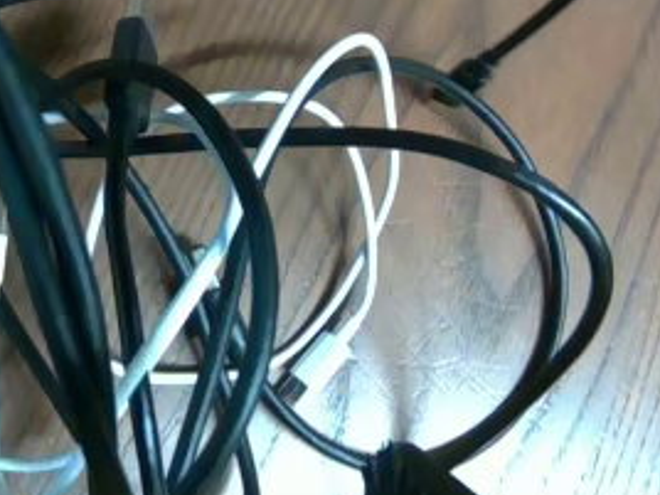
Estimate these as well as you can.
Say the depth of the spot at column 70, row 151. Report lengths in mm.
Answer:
Somewhere near 213 mm.
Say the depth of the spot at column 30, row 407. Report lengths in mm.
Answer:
Somewhere near 211 mm.
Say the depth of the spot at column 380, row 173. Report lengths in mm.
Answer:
Somewhere near 260 mm.
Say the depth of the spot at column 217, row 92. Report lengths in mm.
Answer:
Somewhere near 239 mm.
